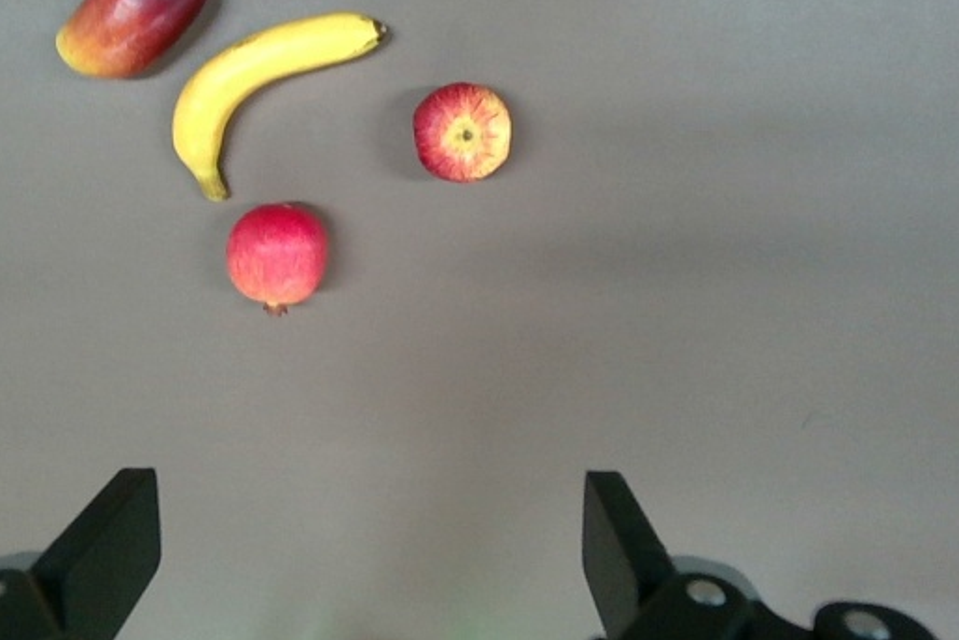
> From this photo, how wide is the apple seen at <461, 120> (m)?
0.068 m.
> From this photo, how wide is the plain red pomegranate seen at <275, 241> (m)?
0.079 m.
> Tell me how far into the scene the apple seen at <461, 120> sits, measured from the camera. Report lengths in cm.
51.6 cm.
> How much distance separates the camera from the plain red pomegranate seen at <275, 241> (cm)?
53.7 cm.
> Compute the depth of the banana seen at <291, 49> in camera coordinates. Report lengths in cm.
53.2 cm.
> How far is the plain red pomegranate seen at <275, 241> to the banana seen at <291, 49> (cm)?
14.2 cm.
